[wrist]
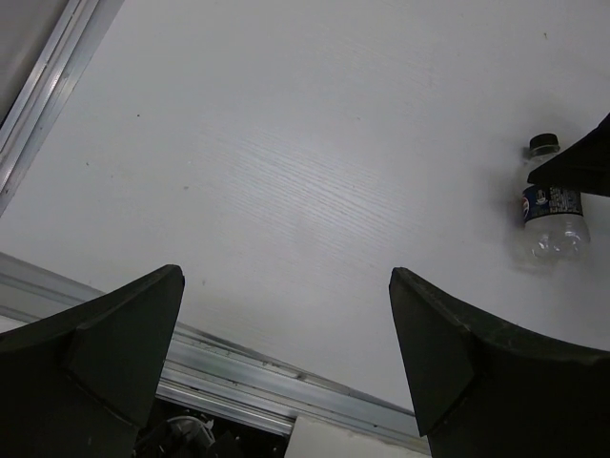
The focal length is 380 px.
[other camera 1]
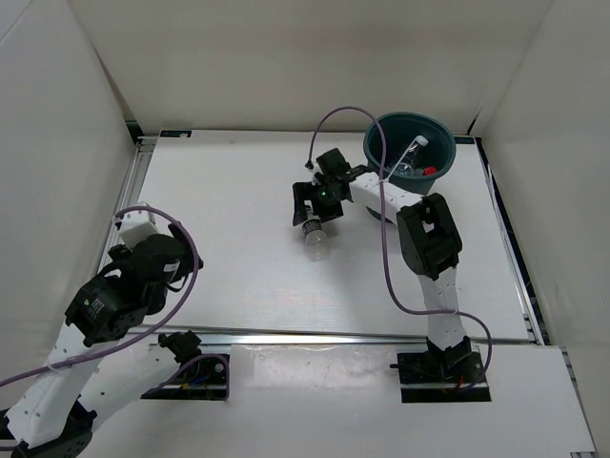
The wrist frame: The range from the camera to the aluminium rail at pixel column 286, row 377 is 40.1 centimeters.
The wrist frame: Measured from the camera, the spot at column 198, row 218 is 40.6 centimeters away.
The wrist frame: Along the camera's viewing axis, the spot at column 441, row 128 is 46.2 centimeters out.
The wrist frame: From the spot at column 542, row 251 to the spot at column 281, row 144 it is 32.5 centimeters.
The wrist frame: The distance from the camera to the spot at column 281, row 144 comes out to 43.1 centimeters.
